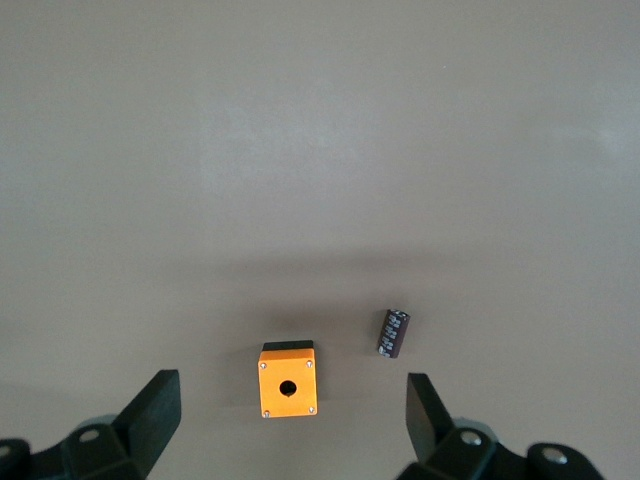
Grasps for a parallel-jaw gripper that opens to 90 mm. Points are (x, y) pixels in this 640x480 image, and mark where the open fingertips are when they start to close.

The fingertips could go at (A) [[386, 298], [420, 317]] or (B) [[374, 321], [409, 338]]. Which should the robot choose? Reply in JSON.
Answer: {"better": "B", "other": "slips"}

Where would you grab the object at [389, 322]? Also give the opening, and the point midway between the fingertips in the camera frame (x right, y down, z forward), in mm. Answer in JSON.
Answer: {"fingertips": [[375, 326], [407, 335]], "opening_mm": 48, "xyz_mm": [97, 126, 545]}

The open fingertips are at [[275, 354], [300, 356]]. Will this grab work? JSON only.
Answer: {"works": false, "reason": "too_narrow"}

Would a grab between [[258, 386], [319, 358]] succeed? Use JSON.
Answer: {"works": true}

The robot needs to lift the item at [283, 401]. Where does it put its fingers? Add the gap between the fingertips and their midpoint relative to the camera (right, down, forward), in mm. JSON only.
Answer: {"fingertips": [[255, 378], [322, 375]], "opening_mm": 90, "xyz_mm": [-45, 182, 521]}

